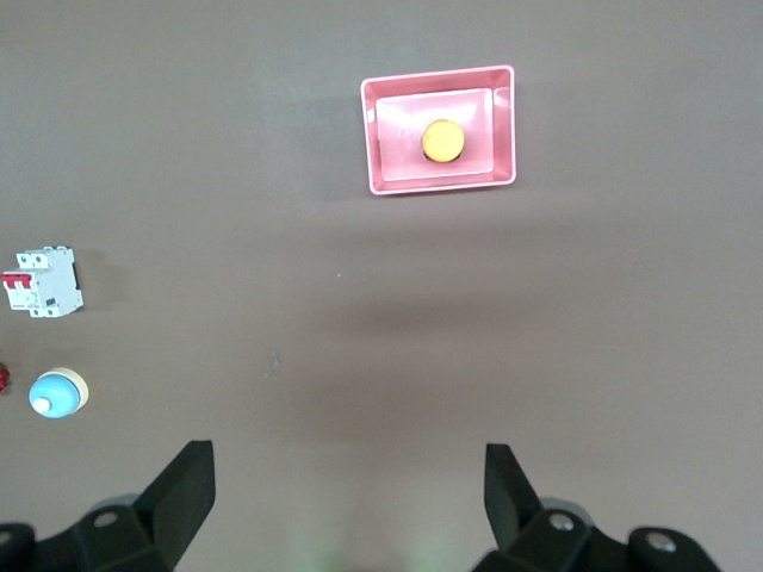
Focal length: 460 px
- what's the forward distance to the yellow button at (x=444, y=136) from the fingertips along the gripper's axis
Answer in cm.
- 28.9 centimetres
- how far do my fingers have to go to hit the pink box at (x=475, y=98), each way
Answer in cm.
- Right 11.2 centimetres, up 22.4 centimetres, forward 35.9 centimetres
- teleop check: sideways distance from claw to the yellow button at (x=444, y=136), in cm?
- Right 6.9 centimetres
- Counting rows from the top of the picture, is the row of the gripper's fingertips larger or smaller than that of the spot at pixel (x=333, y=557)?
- Smaller
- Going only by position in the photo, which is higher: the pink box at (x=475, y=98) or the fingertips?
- The pink box at (x=475, y=98)
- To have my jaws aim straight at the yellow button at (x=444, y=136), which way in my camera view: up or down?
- Up
